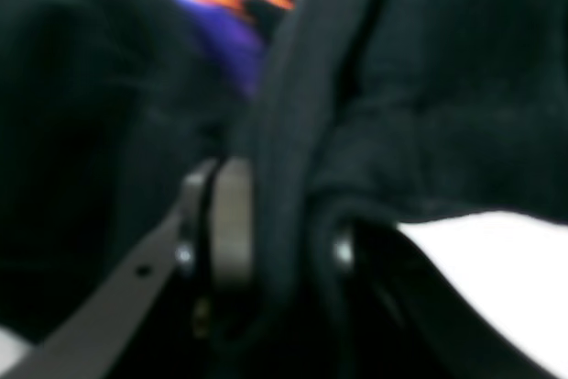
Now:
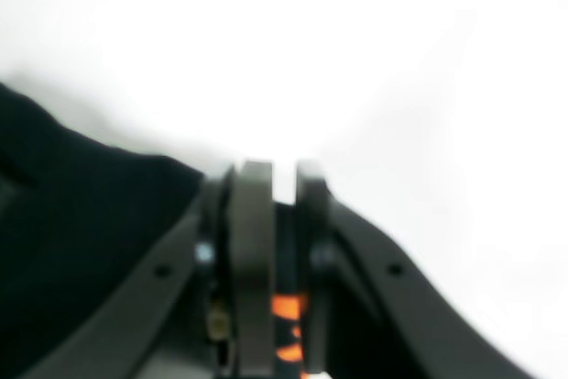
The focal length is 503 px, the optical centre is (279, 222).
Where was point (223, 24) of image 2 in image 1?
out of view
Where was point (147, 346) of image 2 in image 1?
on the gripper
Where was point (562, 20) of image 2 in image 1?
out of view
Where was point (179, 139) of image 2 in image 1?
out of view
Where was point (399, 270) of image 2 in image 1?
on the gripper
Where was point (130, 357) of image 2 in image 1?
on the gripper
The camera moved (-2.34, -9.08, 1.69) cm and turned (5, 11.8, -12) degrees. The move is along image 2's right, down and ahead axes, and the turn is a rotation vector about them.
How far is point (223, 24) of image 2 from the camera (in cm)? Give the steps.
In image 1: out of view, so can't triangulate
Depth by eye ~ 28.1 cm
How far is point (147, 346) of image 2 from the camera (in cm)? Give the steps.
In image 1: it moves with the camera, so can't triangulate
Depth by eye ~ 6.9 cm
